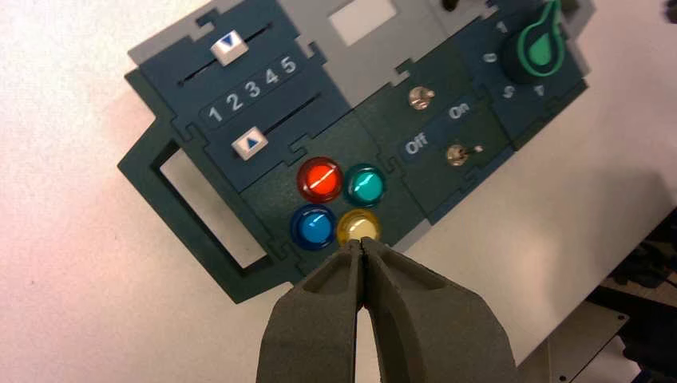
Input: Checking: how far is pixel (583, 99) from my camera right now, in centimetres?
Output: Roughly 41.4 cm.
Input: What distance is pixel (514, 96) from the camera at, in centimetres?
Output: Roughly 28.6 cm.
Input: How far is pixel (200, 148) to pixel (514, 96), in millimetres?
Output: Roughly 249 mm.
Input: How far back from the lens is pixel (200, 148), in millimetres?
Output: Roughly 223 mm.
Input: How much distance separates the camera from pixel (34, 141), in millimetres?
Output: Roughly 269 mm.
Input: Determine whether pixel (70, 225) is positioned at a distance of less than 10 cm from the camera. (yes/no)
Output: No.
